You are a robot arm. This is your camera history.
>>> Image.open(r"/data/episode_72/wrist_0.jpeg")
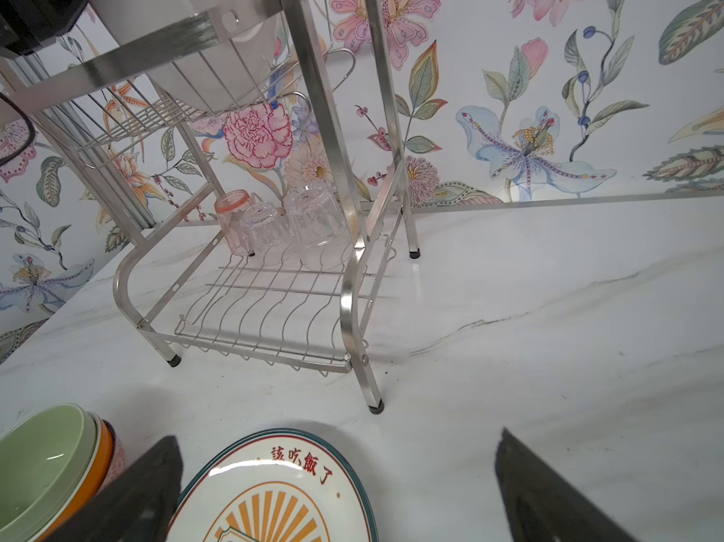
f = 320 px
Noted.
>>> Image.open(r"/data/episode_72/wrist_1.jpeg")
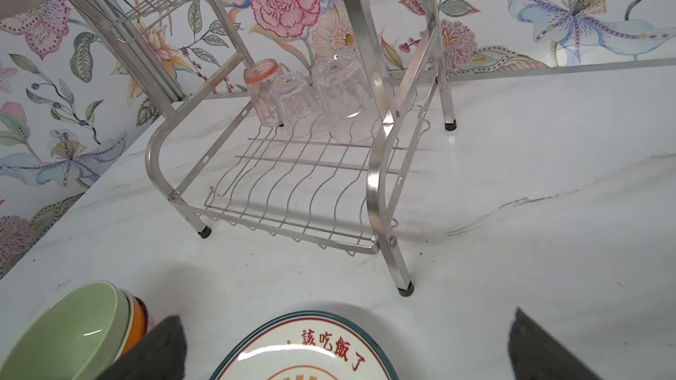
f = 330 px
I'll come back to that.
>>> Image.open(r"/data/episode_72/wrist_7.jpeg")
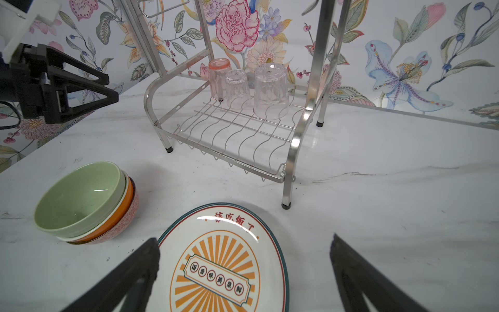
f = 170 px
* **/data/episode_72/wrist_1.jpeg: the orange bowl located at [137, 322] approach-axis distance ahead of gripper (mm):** 162
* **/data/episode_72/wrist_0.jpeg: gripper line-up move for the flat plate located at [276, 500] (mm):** 51 left, 218 down
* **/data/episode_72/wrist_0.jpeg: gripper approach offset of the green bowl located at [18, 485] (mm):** 137
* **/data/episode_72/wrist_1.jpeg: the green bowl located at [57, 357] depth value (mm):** 340
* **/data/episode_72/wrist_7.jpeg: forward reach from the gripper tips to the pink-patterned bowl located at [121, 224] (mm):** 139
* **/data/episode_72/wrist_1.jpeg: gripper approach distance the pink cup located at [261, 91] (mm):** 416
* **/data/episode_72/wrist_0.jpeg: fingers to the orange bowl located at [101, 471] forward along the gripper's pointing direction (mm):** 135
